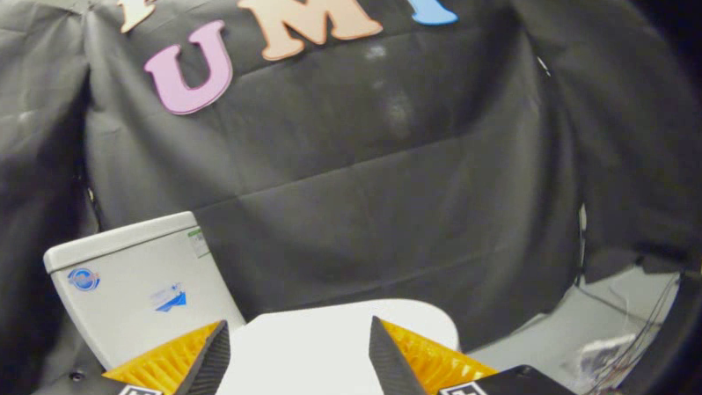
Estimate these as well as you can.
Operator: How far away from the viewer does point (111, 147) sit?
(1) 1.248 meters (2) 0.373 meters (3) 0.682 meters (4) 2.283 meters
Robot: 3
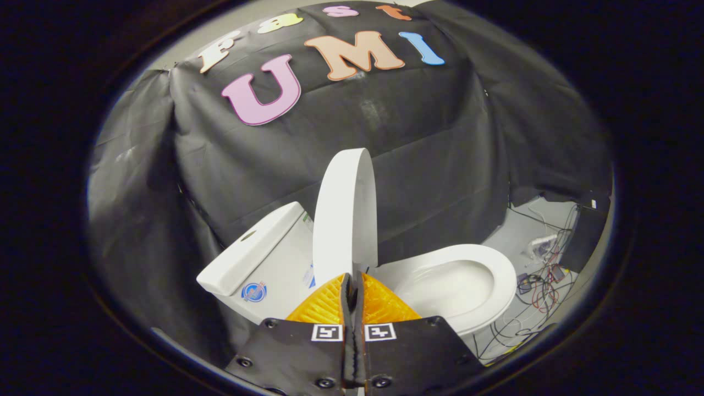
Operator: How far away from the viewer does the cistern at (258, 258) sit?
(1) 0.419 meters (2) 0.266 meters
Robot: 2
